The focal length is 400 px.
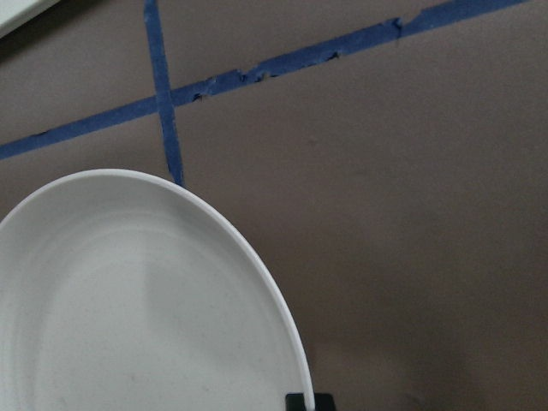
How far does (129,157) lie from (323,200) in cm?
11.8

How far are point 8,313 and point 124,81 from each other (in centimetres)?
15.0

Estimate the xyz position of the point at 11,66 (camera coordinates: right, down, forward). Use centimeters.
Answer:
(-17.8, -9.3, 26.6)

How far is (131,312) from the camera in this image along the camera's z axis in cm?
20.9

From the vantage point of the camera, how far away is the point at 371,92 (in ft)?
0.604

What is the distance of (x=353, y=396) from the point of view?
18.7 cm

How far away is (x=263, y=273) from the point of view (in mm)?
171

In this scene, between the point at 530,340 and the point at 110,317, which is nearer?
the point at 530,340

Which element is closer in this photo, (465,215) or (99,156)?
(465,215)

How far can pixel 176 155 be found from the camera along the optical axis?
221 mm

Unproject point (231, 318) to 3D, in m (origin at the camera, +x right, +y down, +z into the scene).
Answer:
(-0.020, 0.054, 0.186)

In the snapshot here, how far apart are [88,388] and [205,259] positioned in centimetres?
10.6

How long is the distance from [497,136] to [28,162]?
27.2cm

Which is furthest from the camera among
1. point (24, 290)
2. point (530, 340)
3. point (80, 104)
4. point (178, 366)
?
point (80, 104)

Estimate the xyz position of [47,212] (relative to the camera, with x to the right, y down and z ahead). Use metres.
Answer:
(-0.117, 0.004, 0.203)

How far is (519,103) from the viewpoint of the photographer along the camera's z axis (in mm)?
163

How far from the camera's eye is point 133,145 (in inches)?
9.10

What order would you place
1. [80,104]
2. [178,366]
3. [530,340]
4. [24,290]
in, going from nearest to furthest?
[530,340] → [178,366] → [24,290] → [80,104]

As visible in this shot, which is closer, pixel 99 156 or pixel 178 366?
pixel 178 366

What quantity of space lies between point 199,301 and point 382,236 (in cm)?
9.3

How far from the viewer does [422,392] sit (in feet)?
0.577

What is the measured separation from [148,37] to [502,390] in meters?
0.250

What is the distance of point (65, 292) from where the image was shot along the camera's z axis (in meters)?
0.222
